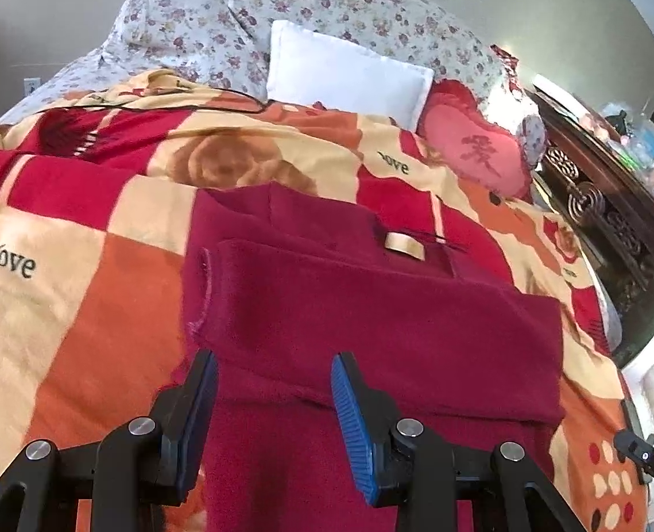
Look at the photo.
How far is the patterned blanket located at [47, 258] from me, looking through this camera?
22.8 cm

What distance is the dark red knit garment located at [368, 316] from the camera at?
29.1 cm

how far the pink heart cushion located at [478, 143] from the dark red knit garment located at [368, 316]
81.3 cm

For this image, is the camera closer to the tan label located at [403, 244] or not, when compared with the white pillow located at [347, 71]?
Yes

How far away does the pink heart cushion located at [478, 143] sit from the point where this was shot?
88.9 cm

